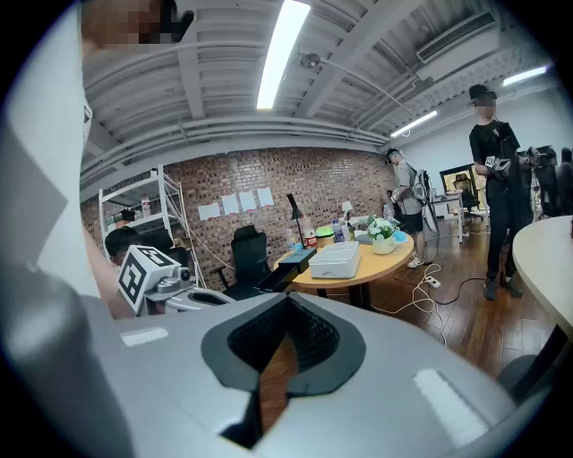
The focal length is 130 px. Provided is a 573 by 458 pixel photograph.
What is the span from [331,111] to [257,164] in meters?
1.85

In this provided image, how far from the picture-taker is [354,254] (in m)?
0.56

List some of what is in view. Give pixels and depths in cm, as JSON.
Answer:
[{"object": "drawer", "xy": [285, 267], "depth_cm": 73.6}, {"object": "white case", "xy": [336, 260], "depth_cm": 51.9}]

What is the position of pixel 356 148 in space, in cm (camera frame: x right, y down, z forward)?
(174.5, -199.7, 293.2)

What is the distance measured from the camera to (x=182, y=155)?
1.68m

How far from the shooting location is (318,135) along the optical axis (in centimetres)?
234.5

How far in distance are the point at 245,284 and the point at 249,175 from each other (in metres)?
1.64

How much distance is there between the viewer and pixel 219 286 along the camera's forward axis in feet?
5.99

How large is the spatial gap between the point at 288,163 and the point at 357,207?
5.817ft

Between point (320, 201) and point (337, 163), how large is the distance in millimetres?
1054

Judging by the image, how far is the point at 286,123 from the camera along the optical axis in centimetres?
200.0

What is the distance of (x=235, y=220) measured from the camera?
6.439ft

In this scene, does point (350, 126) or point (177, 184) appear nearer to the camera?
point (177, 184)

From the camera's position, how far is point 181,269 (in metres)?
0.19

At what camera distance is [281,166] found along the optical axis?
2260mm

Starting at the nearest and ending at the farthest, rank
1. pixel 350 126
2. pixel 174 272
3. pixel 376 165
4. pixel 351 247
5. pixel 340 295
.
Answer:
pixel 174 272
pixel 351 247
pixel 340 295
pixel 350 126
pixel 376 165

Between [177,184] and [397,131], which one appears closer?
[177,184]

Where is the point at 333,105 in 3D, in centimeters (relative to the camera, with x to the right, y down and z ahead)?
(83.6, -226.2, 191.2)
